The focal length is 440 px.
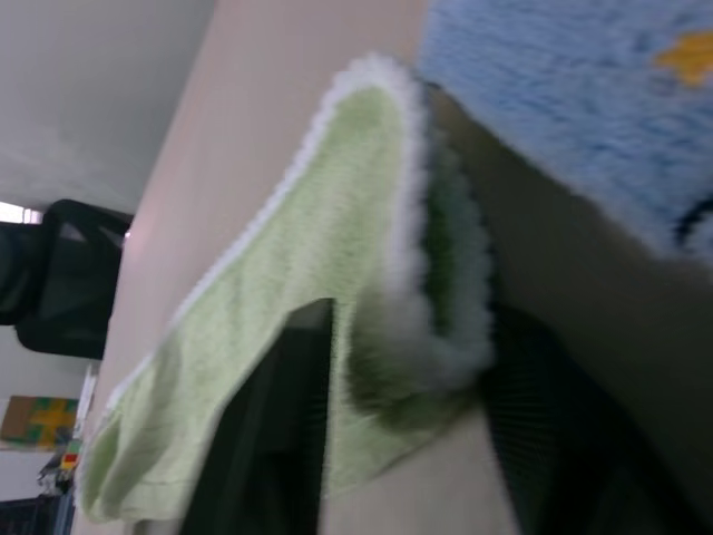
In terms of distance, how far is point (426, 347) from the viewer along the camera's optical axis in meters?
0.07

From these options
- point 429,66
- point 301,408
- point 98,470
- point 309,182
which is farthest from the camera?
point 98,470

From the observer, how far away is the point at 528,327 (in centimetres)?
7.1

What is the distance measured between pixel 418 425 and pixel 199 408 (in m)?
0.15

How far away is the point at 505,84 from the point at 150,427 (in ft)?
0.88

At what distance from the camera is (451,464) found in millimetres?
89

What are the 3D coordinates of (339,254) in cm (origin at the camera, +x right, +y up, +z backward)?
(-0.3, 0.4, -11.8)

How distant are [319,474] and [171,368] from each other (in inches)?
8.64

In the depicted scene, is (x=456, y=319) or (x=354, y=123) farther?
(x=354, y=123)

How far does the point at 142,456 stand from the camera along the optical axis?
0.26 metres

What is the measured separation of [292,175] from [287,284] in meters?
0.04

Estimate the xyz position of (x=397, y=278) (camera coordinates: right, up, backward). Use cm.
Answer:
(0.8, -0.2, -7.5)

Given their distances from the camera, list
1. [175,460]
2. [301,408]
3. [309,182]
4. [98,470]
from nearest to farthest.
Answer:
[301,408], [309,182], [175,460], [98,470]

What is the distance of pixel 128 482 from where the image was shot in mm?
265

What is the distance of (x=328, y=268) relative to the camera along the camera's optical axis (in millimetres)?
122

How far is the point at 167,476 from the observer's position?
9.00 inches

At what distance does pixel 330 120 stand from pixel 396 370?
3.10 inches

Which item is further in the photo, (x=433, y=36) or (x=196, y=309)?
(x=196, y=309)

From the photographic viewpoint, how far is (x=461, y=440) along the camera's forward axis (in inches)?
3.45

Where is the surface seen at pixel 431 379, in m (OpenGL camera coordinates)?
(0.013, -0.018, -0.072)

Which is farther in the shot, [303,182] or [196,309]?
[196,309]

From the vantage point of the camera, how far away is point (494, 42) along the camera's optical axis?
0.259ft

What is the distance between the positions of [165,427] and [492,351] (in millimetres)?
232
